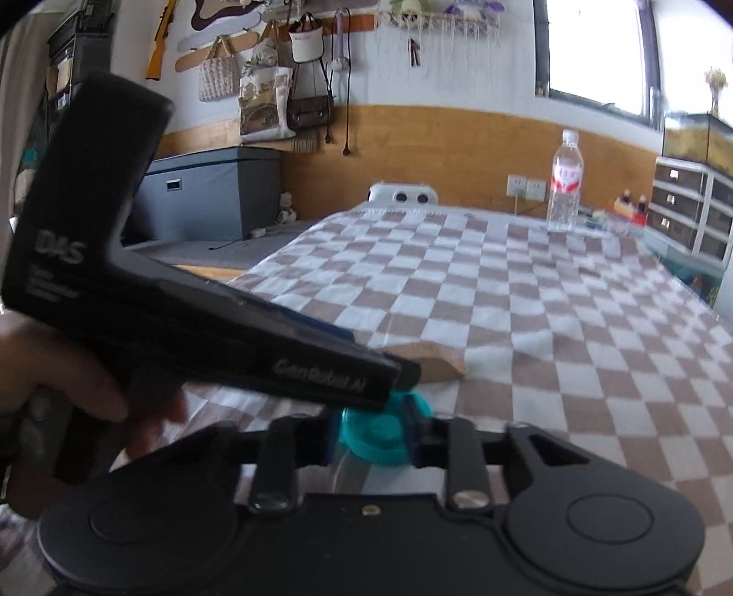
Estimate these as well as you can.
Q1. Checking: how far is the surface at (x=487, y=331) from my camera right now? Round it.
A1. The camera is 11 inches from the surface at (x=487, y=331).

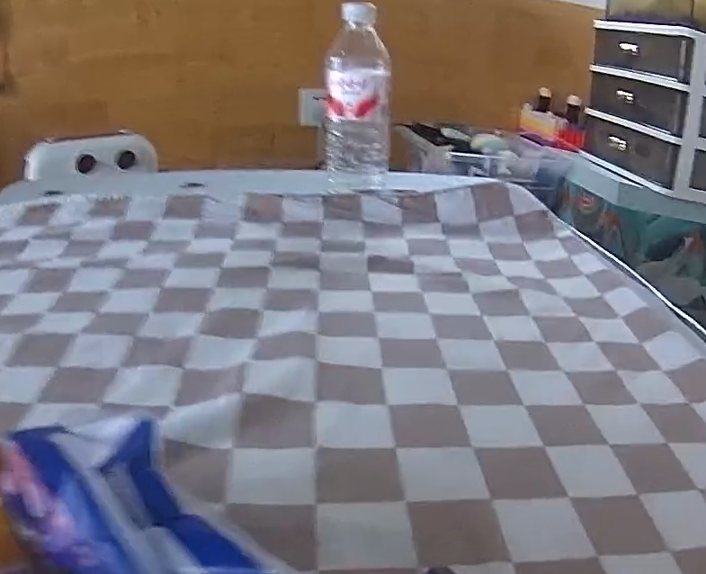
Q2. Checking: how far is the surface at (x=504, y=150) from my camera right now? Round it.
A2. The camera is 51 inches from the surface at (x=504, y=150).

